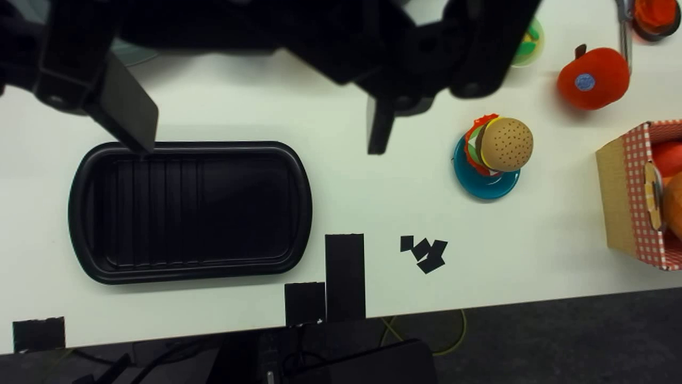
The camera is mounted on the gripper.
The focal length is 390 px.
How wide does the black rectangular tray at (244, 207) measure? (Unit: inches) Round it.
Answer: 6 in.
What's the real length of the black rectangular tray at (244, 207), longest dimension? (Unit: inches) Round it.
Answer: 10 in.
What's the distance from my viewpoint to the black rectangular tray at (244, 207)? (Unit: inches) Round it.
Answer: 18 in.
